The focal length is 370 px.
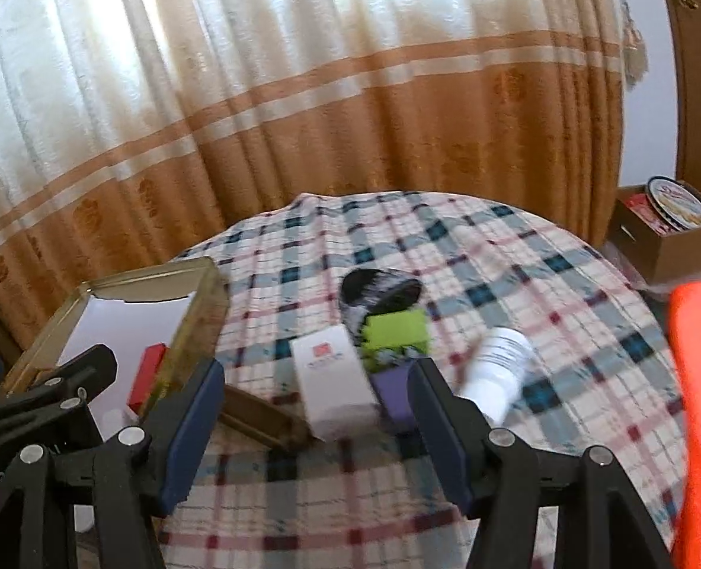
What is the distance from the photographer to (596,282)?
0.804 feet

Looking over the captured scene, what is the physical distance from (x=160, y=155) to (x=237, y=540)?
2.223 feet

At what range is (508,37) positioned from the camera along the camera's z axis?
577 mm

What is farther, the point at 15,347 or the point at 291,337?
the point at 15,347

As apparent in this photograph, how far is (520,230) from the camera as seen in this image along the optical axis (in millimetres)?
329

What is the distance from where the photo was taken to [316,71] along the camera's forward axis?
52.5 centimetres

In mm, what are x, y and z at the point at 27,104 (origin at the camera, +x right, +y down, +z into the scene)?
(-653, -368, 453)

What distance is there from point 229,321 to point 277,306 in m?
0.049

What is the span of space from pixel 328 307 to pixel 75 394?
0.778 feet

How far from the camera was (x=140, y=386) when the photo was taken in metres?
0.224

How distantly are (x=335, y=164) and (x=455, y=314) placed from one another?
1.424 feet

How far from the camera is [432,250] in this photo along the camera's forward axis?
35.1 centimetres

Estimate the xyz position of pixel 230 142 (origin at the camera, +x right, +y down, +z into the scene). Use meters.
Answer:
(-0.211, -0.254, 0.592)

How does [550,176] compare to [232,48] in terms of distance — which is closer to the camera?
[232,48]

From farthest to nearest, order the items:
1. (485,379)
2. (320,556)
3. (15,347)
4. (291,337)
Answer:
1. (15,347)
2. (291,337)
3. (485,379)
4. (320,556)

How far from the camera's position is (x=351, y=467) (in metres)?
0.194

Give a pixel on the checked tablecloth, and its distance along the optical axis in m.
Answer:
(518, 264), 0.287 m

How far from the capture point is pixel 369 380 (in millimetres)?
221
